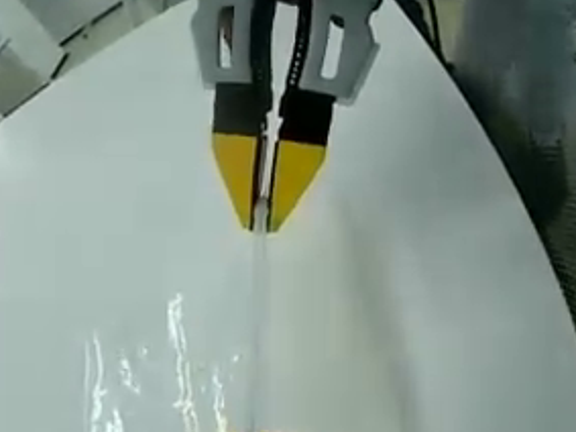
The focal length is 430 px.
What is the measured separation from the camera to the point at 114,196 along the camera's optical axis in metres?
0.402

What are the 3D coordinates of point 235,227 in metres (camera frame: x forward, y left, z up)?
(0.307, 0.038, -0.008)

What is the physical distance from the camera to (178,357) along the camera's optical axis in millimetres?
258

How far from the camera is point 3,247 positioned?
46.2cm

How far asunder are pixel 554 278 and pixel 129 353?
0.272 metres

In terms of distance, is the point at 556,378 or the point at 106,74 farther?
the point at 106,74

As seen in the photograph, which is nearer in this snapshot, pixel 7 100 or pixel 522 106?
pixel 522 106

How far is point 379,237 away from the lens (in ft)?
0.825

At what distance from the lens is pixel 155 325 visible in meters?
0.282

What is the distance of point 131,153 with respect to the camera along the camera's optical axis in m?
0.439

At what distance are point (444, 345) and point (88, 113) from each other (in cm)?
57.6

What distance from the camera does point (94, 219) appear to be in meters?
0.397

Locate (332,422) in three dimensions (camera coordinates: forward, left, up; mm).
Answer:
(197, -24, -102)

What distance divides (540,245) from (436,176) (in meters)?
0.081

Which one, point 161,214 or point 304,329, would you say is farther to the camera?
point 161,214

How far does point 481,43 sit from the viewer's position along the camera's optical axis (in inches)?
10.42

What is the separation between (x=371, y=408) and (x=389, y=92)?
234 mm

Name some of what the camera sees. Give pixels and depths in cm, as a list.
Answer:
- white table (436, 337): 20.2 cm
- bag (192, 378): 24.5 cm
